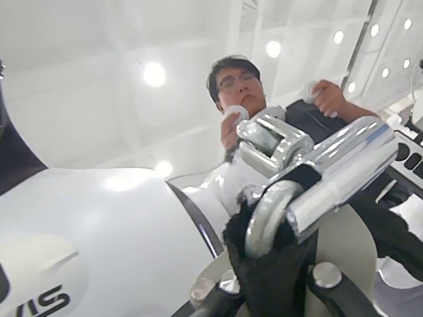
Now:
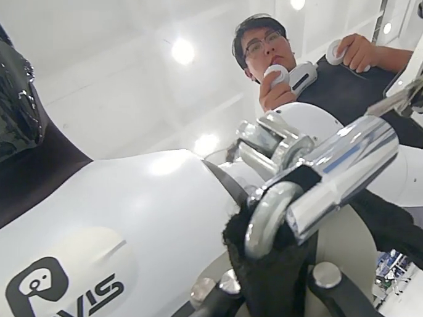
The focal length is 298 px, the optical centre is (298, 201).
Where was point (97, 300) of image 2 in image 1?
[39, 310]
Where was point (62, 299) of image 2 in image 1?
[0, 306]
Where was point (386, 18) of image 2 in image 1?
[351, 78]
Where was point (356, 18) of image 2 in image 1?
[325, 74]
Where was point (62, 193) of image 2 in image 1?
[13, 196]
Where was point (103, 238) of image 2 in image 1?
[54, 246]
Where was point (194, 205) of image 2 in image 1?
[154, 224]
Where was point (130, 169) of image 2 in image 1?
[90, 181]
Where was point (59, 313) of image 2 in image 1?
out of view
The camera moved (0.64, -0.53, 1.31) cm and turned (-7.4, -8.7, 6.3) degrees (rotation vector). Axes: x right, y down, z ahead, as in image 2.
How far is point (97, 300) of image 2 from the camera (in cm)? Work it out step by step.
Match in image 1: (39, 310)
Lens distortion: too large to triangulate
Estimated depth ≈ 15.8 cm
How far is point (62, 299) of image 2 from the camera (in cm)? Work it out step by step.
Match in image 1: (0, 306)
Lens distortion: too large to triangulate
Estimated depth ≈ 15.5 cm
